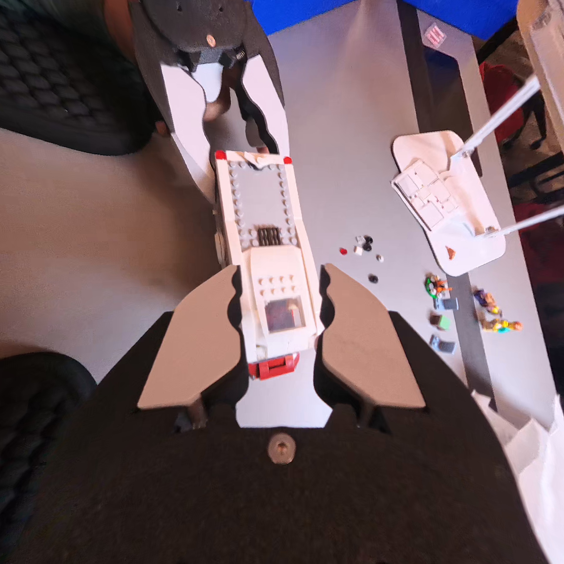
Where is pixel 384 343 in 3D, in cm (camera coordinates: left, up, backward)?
(-3.4, -2.0, -7.9)

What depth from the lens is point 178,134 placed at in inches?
6.87

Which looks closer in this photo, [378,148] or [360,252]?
[360,252]

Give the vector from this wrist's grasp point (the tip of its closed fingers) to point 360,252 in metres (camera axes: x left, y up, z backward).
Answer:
(-0.100, 0.030, -0.157)

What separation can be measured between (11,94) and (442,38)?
2.182 ft

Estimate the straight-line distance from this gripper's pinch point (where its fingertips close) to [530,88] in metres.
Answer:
0.381

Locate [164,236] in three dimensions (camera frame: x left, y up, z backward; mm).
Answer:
(116, 45, -233)

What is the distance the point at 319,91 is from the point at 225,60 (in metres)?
0.200

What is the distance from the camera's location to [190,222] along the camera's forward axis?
0.800 feet

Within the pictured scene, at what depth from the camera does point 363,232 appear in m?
0.313

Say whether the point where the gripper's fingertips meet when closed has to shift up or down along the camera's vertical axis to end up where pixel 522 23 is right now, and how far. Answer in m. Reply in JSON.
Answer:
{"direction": "up", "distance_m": 0.258}

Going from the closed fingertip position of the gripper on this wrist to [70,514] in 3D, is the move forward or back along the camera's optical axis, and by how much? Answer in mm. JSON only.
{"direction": "back", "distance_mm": 101}

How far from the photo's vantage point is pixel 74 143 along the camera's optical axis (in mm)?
215

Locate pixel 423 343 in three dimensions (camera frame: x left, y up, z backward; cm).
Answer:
(-4.7, -2.0, -7.8)

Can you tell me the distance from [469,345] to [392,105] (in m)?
0.385

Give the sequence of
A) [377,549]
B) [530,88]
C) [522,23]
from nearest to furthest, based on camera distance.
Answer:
[377,549], [522,23], [530,88]

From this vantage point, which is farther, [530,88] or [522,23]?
[530,88]

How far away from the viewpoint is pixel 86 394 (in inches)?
7.15

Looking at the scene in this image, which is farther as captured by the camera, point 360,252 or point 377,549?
point 360,252

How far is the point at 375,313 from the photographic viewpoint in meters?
0.091

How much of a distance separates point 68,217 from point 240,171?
0.161 m

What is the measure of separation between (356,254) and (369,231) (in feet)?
0.136

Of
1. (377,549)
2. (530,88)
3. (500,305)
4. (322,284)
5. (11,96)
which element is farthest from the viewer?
(500,305)

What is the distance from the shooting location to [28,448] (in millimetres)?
162

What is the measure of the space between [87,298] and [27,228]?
0.247 feet

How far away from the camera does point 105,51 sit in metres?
0.224

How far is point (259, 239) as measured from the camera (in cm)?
18.4
